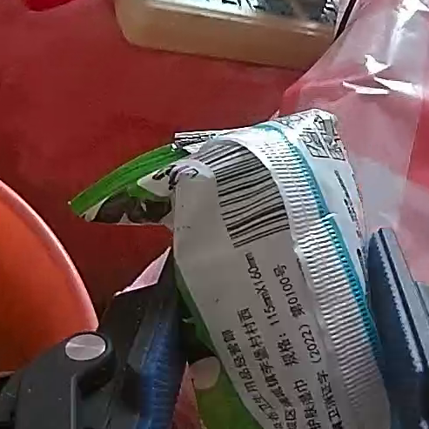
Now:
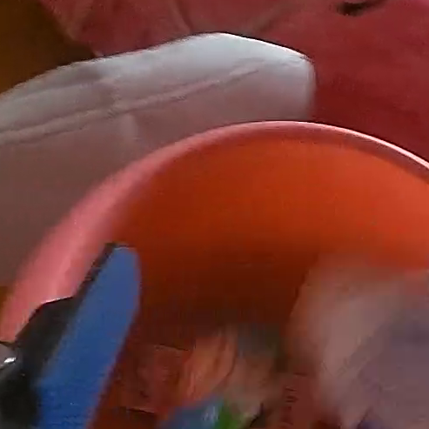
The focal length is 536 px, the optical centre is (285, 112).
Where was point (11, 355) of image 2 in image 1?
on the gripper
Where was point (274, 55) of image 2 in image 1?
out of view
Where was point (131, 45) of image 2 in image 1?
out of view
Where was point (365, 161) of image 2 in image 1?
out of view
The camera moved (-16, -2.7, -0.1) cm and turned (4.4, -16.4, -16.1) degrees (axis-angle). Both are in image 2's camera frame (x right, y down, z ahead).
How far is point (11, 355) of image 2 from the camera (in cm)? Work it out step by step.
In image 1: it moves with the camera, so can't triangulate
Depth by eye ≈ 7.1 cm
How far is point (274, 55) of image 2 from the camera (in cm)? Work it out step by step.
In image 1: out of view, so can't triangulate
Depth by eye ≈ 32.4 cm
